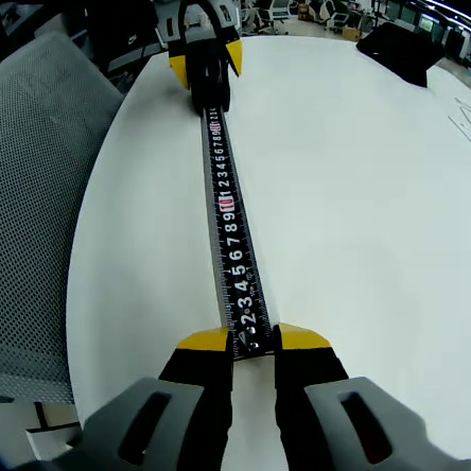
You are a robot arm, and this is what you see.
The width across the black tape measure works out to 2.5 centimetres.
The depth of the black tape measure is 13.2 centimetres.
